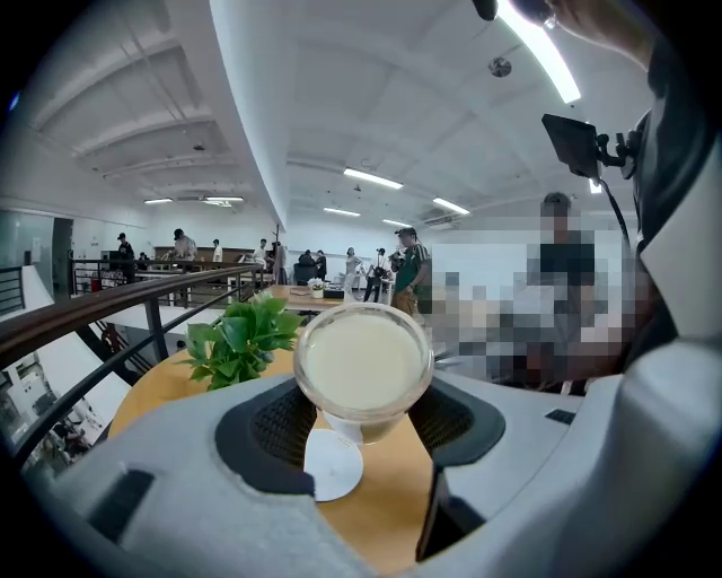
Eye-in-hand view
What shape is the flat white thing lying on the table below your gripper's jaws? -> Round, like a disc
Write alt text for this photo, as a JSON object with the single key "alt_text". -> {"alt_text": "Fisheye view of a robot gripper holding a cup of creamy pale liquid above a wooden table, with a leafy plant beside it and people in a large white room behind."}
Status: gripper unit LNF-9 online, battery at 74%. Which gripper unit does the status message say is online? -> LNF-9
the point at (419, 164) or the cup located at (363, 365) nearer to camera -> The cup located at (363, 365).
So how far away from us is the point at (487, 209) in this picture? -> 13.7 feet.
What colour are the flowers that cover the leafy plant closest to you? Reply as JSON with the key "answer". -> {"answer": "No flowers can be seen on that plant; it just shows green leaves."}
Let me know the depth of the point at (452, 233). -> 17.0 feet.
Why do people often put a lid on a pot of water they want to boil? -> A lid keeps heat in, so the water boils sooner.
